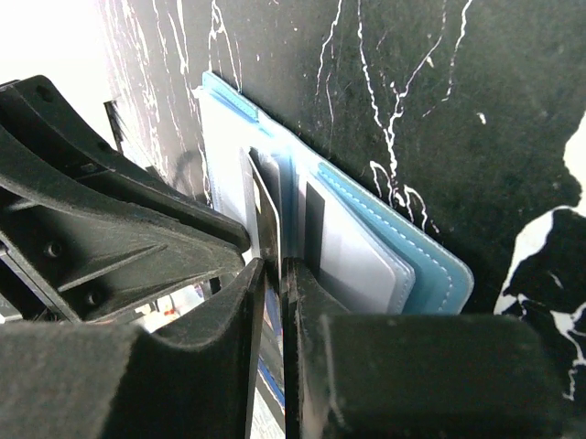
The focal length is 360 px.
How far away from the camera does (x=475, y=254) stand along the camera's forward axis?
3.22 inches

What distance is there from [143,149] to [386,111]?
40.7 cm

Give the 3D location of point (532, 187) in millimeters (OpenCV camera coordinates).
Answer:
(44, -7, 66)

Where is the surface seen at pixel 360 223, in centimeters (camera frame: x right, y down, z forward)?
(1.9, 0.0, 10.4)

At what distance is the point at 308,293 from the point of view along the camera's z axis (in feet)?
0.327

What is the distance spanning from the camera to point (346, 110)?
0.103 metres

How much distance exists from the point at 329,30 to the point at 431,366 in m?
0.093

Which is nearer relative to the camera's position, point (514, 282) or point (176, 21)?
point (514, 282)

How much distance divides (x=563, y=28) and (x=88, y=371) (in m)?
0.076

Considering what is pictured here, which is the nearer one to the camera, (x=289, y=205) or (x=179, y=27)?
(x=289, y=205)

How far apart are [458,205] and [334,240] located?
0.145 ft

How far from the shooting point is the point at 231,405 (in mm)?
66

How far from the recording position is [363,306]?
112 mm

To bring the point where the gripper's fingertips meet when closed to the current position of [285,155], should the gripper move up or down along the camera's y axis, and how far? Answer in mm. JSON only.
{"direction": "up", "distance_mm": 41}

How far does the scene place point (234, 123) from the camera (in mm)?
148

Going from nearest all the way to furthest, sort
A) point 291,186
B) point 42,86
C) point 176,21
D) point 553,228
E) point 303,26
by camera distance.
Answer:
point 553,228, point 303,26, point 291,186, point 42,86, point 176,21

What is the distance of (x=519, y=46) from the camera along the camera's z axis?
6.0cm

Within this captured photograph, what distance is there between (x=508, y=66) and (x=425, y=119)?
2.1 cm

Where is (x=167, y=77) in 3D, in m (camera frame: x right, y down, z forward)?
(-0.087, -0.100, 0.246)

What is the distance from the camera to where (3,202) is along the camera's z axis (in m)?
0.135

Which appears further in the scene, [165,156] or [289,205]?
[165,156]

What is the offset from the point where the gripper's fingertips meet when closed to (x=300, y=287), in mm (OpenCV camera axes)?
(10, 2, -44)

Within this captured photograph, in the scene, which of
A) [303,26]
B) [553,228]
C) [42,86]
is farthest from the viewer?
[42,86]

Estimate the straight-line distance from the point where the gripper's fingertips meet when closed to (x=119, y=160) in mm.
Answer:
88

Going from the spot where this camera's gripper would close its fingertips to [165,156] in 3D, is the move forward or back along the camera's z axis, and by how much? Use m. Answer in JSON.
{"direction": "forward", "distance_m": 0.188}

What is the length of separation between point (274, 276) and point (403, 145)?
0.082 metres

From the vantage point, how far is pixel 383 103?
0.296 ft
